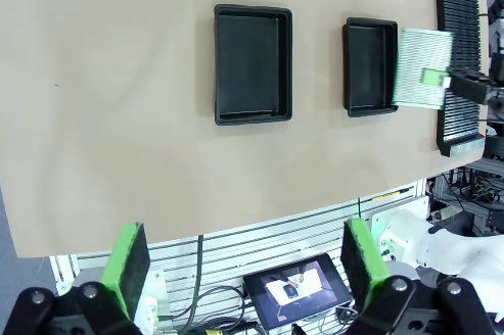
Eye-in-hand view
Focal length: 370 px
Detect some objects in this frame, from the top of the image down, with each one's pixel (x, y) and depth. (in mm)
- black plastic tray: [369, 44]; 714 mm
- black plastic tray: [253, 84]; 622 mm
- tablet computer: [295, 291]; 818 mm

